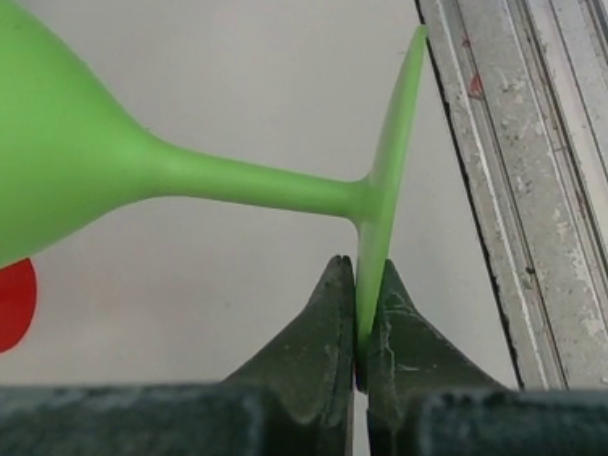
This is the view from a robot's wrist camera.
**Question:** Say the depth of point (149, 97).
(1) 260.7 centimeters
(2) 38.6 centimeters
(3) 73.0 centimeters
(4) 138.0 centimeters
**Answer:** 2

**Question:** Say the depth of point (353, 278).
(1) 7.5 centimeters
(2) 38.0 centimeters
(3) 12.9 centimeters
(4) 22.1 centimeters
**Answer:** 3

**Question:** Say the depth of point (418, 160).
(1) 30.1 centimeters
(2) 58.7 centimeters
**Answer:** 1

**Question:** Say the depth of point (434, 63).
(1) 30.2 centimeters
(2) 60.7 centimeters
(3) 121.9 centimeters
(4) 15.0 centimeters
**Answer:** 1

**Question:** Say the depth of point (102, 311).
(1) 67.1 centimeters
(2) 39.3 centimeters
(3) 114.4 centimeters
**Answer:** 2

